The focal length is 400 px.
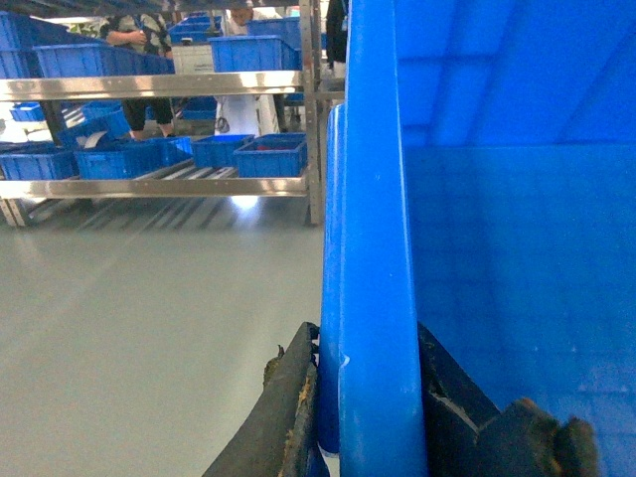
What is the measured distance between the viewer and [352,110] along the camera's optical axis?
105 mm

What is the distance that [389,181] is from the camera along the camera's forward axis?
0.09m

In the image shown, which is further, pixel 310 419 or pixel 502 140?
pixel 502 140

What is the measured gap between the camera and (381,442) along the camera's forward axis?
2.67 inches

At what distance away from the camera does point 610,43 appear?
0.21m

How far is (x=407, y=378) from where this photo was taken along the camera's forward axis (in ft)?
0.24

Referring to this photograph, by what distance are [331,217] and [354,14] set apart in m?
0.07

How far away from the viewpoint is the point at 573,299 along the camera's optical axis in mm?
237

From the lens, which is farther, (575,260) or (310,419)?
(575,260)

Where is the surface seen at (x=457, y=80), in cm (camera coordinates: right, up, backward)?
(7.6, 9.8, -23.5)

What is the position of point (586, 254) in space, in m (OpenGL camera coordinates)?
(0.162, -0.005, -0.249)

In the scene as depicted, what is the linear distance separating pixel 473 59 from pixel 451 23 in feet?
0.09

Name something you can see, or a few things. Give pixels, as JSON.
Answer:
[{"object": "metal shelf rack", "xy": [149, 187]}]

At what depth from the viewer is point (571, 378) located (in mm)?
217

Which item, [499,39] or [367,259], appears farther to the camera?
[499,39]

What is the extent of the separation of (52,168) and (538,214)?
2.57m

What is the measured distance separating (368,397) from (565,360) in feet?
0.65

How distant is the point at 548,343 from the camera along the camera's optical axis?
0.23 metres
